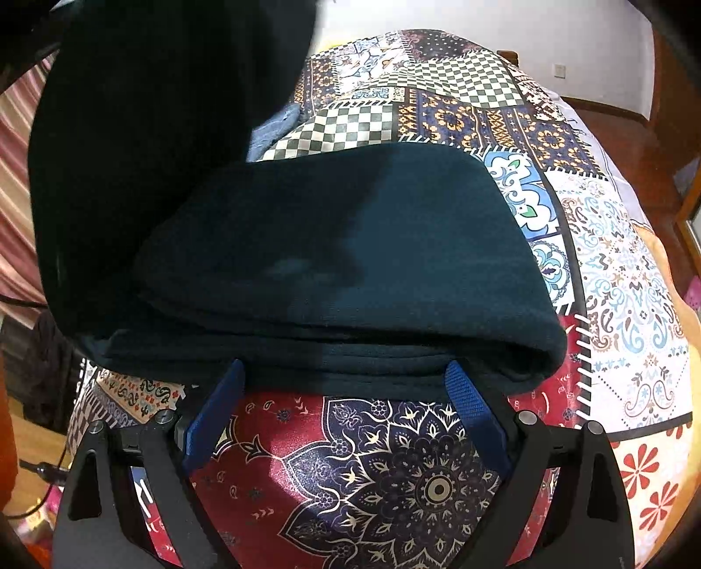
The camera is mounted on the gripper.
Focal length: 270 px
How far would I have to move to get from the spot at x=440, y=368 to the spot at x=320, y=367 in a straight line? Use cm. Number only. 5.0
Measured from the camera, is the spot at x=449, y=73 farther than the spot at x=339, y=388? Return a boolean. True
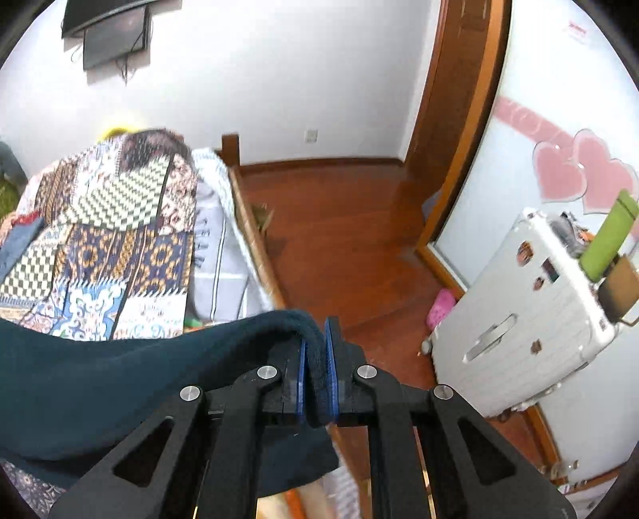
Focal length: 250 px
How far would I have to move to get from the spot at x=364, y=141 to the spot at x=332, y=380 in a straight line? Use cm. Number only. 201.1
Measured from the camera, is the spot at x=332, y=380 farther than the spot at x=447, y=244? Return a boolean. False
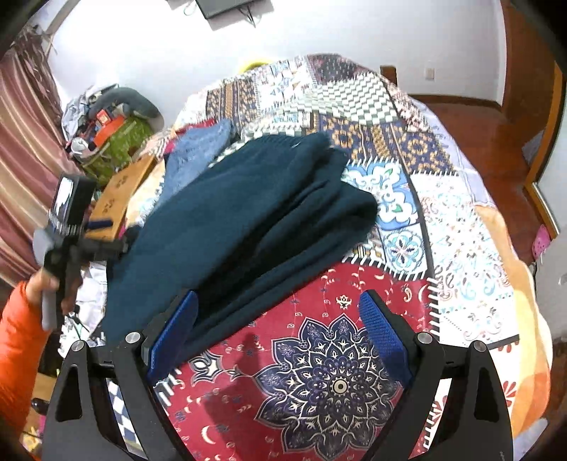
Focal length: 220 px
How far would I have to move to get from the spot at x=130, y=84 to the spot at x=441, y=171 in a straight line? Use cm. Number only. 197.7
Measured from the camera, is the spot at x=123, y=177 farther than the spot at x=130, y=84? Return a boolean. False
